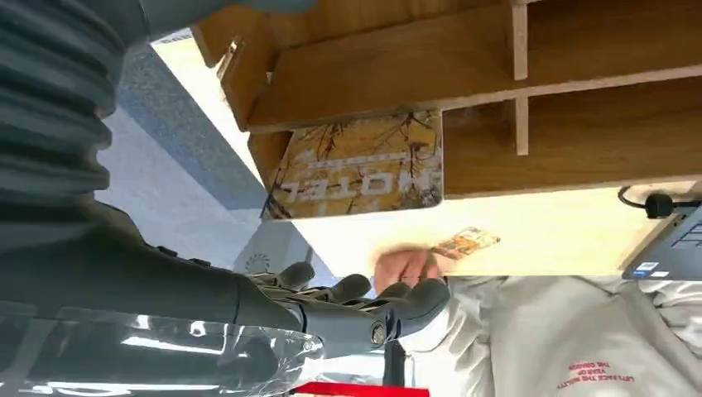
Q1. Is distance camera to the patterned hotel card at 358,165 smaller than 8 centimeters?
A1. no

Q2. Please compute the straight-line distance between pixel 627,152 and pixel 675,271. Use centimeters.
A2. ~46.7 centimeters

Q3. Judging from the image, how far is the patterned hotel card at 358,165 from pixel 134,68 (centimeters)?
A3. ~142.3 centimeters

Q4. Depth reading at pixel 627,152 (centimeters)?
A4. ~11.5 centimeters

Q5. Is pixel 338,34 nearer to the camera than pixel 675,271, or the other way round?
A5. pixel 338,34

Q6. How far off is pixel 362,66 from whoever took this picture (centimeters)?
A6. ~13.9 centimeters

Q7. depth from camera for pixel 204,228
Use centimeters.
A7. ~228.7 centimeters

